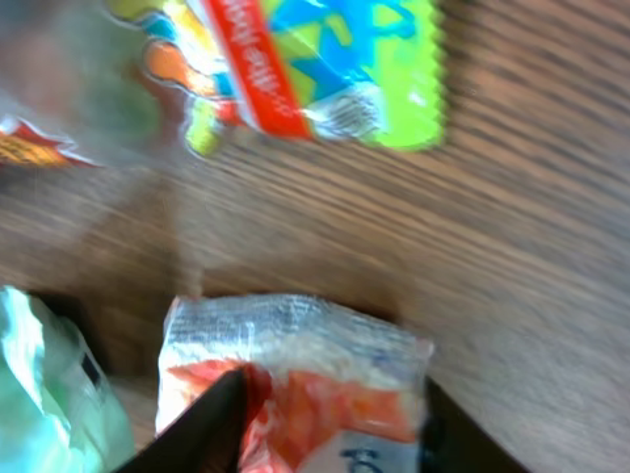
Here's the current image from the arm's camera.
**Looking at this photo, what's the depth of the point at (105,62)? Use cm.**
The camera is 6.6 centimeters from the point at (105,62).

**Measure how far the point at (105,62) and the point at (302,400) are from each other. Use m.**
Straight line: 0.073 meters.

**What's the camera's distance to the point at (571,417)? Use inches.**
The camera is 4.4 inches from the point at (571,417).

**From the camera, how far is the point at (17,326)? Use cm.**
Maybe 10.5 centimeters.

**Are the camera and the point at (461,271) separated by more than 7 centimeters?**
yes

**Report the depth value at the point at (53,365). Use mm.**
I'd estimate 104 millimeters.

